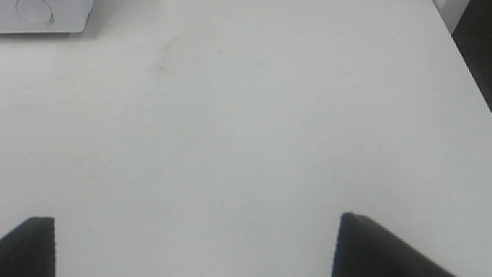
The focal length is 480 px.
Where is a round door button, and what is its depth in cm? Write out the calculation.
Pixel: (34, 10)
Edge pixels: (16, 10), (51, 10)
Size in the image = 51 - 16 = 35 px
True size ~ 3.5 cm
Depth = focal length * true size / size in the image = 480 * 3.5 / 35 = 48.0 cm
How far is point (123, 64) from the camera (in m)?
0.51
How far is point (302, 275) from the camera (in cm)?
35.3
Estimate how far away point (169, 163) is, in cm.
42.1
